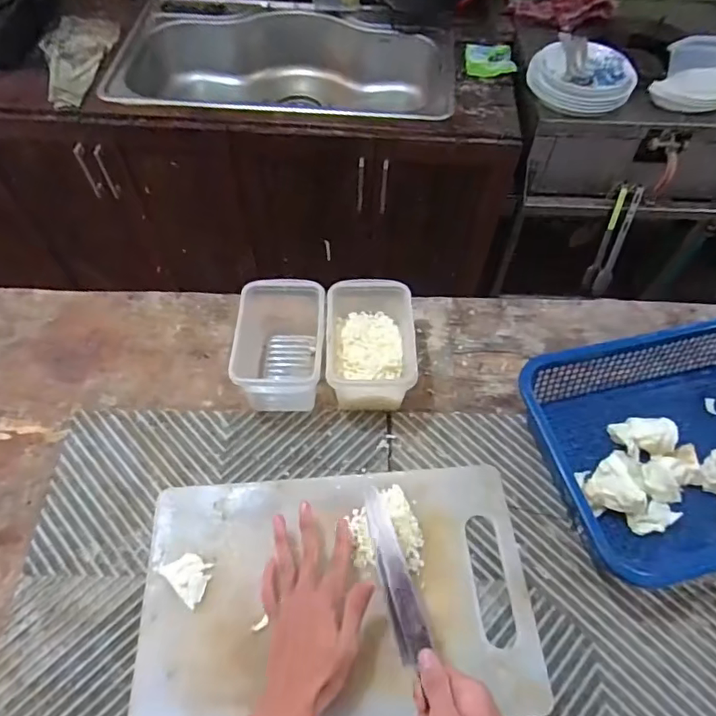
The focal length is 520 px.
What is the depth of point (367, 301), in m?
0.63
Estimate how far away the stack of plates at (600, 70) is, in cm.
114.5
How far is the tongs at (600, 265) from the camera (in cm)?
126.5
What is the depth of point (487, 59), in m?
1.27
